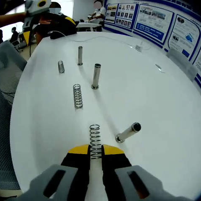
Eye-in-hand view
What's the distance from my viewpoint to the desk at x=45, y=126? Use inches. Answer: Around 5.1 inches.
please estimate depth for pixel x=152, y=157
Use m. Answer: Around 0.119 metres.
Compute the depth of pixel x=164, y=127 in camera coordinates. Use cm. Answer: Around 16.1 centimetres.
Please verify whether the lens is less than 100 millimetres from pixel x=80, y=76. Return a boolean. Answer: False
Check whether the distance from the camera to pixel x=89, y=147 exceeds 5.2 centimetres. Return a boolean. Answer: True
